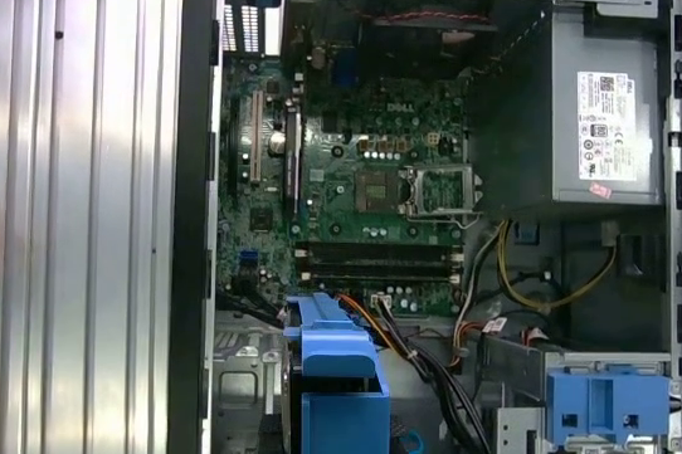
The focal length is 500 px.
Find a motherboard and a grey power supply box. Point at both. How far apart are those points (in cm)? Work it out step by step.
Motherboard: at (346, 184), depth ≈ 48.2 cm
Grey power supply box: at (565, 120), depth ≈ 35.0 cm
Difference across the image ≈ 14.5 cm
Depth difference = 48.2 - 35.0 = 13.2 cm
Distance = √(difference across the image² + depth difference²) = √(14.5² + 13.2²) = 19.6 cm
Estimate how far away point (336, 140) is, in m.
0.483
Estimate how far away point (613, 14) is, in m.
0.344
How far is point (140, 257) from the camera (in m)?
0.486
